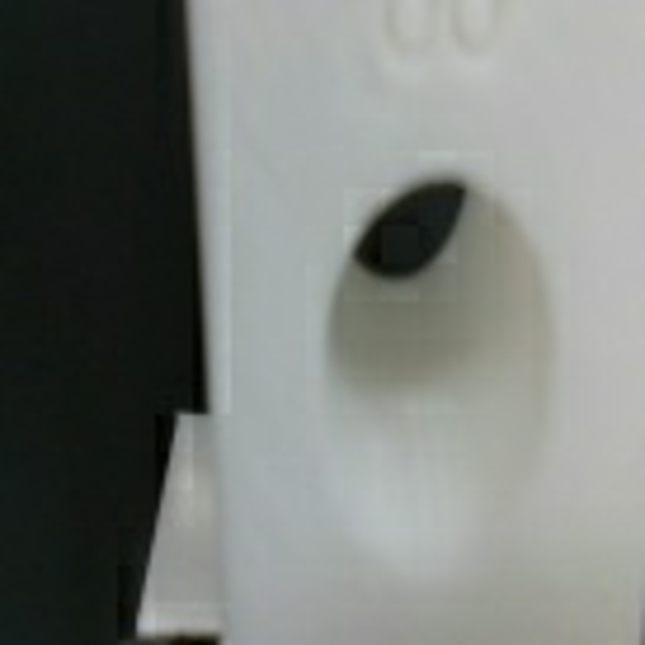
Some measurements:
Question: At what distance from the camera does the point at [124, 539] appear in millimetres? No need to be exact.
Answer: 215 millimeters

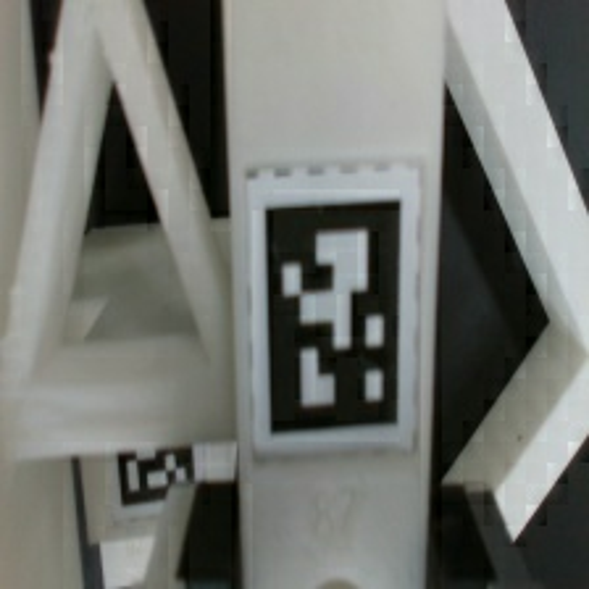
Question: At what distance from the camera does the point at [272, 30] appear in millimetres? No need to be exact.
Answer: 63 millimeters

